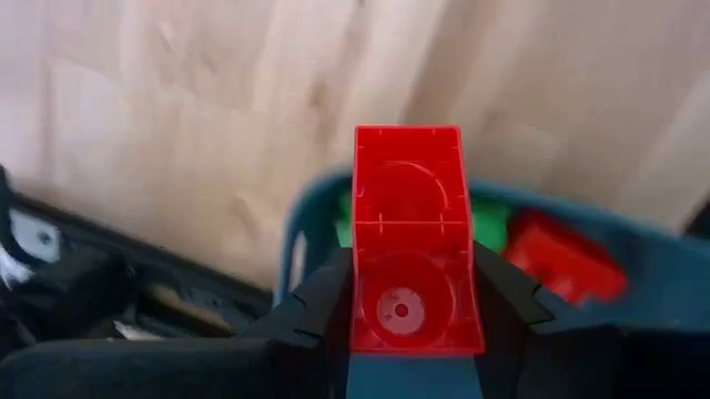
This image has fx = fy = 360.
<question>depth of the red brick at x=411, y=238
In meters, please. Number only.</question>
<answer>0.099</answer>
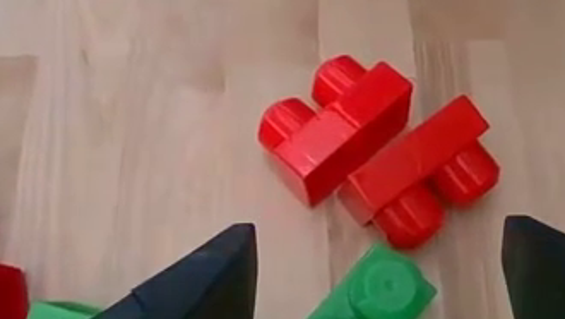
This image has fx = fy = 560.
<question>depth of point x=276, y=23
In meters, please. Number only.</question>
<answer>0.284</answer>
